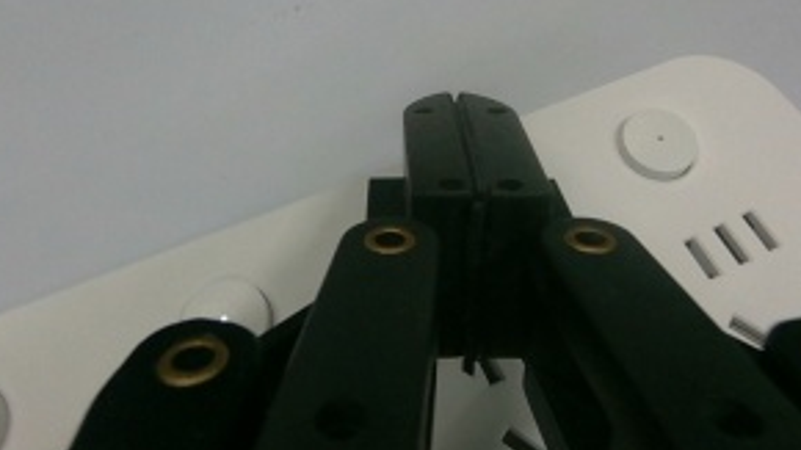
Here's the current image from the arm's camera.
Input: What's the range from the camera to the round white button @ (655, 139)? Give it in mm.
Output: It's roughly 115 mm from the lens.
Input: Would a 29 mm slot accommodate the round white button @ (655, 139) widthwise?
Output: Yes.
